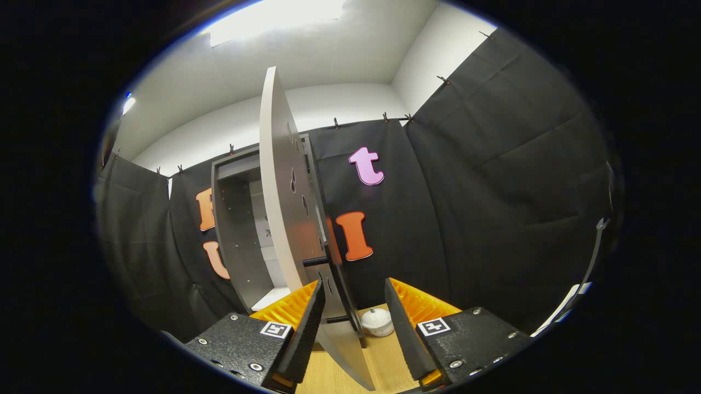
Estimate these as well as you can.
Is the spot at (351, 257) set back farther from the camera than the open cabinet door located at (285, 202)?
Yep
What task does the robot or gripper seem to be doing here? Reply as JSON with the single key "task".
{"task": "opening or closing a cabinet door"}
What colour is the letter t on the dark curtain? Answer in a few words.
Pinkish purple
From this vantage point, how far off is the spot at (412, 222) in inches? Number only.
37.9
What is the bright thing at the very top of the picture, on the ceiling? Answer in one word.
Light
